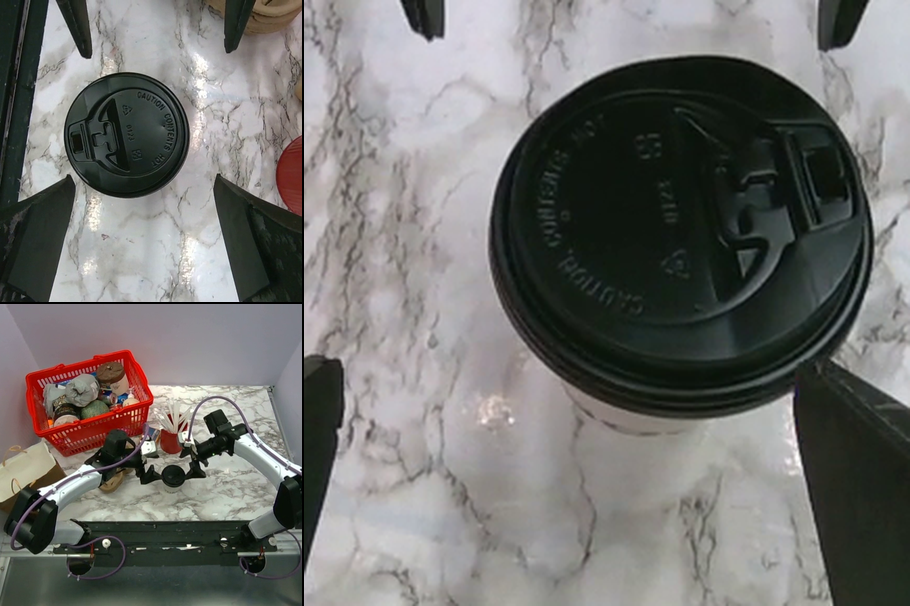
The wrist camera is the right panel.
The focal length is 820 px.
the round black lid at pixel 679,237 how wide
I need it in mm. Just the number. 84
